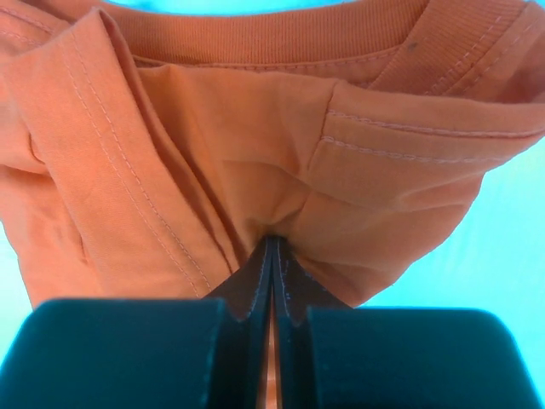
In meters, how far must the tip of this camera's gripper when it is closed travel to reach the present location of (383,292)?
0.06

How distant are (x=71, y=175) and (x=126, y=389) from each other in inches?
4.98

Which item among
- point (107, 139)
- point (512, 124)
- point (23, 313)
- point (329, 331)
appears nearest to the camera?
point (329, 331)

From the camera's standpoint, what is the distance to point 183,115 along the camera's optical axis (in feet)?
0.41

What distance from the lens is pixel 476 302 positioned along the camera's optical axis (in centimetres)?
13.4

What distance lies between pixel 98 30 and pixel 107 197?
0.196 ft

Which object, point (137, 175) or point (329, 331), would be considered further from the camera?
point (137, 175)

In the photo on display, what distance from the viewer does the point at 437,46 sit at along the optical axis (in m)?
0.10

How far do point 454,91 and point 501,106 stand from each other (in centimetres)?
1.7

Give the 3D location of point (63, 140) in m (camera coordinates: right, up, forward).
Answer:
(-0.080, 0.026, 0.126)

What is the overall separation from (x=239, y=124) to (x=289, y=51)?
0.100ft

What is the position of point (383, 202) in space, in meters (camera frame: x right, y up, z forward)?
(0.037, 0.002, 0.112)

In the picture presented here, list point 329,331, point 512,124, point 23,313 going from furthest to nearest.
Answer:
1. point 23,313
2. point 512,124
3. point 329,331

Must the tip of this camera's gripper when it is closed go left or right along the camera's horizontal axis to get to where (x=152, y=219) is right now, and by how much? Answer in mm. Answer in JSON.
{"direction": "left", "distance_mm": 47}

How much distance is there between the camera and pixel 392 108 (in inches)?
3.87

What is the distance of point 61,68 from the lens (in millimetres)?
116

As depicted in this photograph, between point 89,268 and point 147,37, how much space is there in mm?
130

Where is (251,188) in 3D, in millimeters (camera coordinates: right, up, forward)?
(-8, 8, 129)

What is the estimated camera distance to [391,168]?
0.344 ft

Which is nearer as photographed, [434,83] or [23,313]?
[434,83]

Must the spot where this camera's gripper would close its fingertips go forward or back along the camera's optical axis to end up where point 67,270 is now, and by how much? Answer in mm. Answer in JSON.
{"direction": "forward", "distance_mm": 49}

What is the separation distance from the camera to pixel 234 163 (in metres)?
0.13

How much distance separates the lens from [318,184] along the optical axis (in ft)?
0.39

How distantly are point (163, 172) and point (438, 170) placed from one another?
94 millimetres

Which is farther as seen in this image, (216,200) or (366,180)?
(216,200)

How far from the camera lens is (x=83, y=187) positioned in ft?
0.43

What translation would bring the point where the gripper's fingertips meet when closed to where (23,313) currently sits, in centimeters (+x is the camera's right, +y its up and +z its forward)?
(-19.3, -6.3, 10.6)
